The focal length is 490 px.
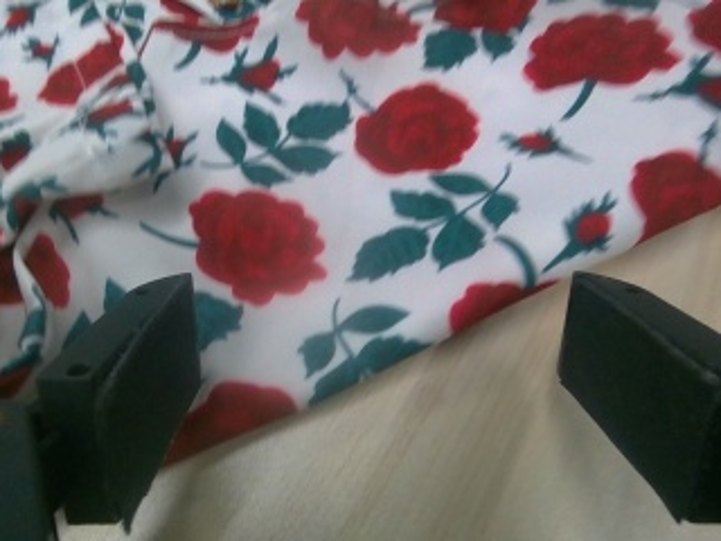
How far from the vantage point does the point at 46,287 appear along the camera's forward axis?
0.10m

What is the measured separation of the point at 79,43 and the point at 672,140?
0.17 meters

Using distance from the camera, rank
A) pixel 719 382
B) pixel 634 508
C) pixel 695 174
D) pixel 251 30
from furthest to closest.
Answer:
pixel 251 30
pixel 695 174
pixel 634 508
pixel 719 382

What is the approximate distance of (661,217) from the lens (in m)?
0.12

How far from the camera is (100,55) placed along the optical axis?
143 mm

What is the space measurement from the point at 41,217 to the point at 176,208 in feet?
0.10

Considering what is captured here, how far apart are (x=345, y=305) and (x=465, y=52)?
0.09 m

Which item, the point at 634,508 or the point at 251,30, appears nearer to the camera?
the point at 634,508

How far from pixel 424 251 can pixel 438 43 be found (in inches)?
2.73

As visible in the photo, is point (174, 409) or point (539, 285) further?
point (539, 285)

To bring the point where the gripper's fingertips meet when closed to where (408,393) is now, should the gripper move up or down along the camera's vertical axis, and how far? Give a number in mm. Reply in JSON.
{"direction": "down", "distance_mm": 21}

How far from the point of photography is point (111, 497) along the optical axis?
0.06m

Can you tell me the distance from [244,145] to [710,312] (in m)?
0.13

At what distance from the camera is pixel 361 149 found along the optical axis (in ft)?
0.44

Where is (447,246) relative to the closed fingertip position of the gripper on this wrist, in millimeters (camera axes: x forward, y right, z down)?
(4, 18, -13)

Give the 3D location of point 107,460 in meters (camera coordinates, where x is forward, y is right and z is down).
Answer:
(0.061, -0.033, 0.025)

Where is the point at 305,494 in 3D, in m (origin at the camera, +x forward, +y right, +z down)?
(0.100, -0.011, 0.046)

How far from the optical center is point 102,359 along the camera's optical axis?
63mm

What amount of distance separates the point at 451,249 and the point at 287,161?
0.163ft

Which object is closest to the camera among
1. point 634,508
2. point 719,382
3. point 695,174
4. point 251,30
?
point 719,382

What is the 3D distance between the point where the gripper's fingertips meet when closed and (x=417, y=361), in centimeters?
1.8

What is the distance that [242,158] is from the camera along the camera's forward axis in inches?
5.11

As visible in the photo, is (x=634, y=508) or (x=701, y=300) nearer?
(x=634, y=508)

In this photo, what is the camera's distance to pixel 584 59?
14.5 centimetres

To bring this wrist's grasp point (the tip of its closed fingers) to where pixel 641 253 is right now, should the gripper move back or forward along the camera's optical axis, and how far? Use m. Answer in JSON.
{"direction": "forward", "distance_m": 0.028}

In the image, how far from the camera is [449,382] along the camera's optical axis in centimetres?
11.6

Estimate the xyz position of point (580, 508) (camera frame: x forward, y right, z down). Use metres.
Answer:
(0.104, 0.045, 0.049)
